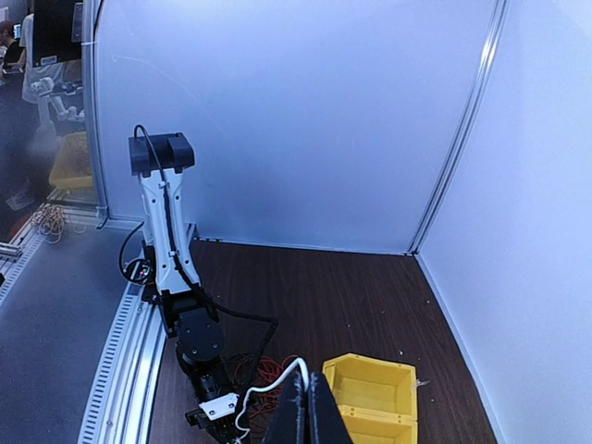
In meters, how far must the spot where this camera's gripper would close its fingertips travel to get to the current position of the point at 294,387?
0.014

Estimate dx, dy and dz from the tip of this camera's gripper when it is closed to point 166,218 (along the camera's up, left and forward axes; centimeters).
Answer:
(5.6, 18.6, 31.2)

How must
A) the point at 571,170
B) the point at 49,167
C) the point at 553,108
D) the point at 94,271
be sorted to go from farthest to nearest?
the point at 49,167 → the point at 94,271 → the point at 553,108 → the point at 571,170

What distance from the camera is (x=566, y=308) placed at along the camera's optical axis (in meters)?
0.433

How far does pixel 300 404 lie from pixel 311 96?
741 millimetres

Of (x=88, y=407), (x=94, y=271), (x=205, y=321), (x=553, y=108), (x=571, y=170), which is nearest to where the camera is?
(x=205, y=321)

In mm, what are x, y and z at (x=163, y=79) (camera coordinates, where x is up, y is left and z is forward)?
(340, 332, 658)

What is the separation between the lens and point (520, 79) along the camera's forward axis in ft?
1.880

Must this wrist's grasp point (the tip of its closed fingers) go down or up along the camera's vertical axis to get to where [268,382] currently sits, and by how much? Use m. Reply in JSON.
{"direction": "down", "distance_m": 0.262}

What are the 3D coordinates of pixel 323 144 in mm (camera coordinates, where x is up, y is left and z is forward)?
(196, -59, 804)

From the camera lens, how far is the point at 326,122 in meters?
0.769

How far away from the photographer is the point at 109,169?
2.533 ft

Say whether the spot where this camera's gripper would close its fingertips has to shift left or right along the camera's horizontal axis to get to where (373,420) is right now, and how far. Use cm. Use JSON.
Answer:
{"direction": "right", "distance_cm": 12.1}

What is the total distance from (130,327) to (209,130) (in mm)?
506

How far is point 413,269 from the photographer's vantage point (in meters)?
0.926

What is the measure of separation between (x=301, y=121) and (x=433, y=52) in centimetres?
39.3

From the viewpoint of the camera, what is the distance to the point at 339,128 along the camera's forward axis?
782 millimetres

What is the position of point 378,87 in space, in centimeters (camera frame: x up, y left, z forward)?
(33.2, -19.6, 72.4)

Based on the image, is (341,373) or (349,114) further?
(349,114)

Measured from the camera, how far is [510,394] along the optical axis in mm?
517

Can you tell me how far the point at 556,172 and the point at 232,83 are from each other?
29.46 inches

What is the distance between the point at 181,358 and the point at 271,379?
0.799 feet

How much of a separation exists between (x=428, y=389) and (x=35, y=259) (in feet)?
3.435

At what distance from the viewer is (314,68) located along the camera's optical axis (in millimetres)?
687

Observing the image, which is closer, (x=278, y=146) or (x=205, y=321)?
(x=205, y=321)

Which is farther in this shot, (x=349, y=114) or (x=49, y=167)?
(x=49, y=167)

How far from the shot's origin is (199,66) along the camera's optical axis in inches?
25.71
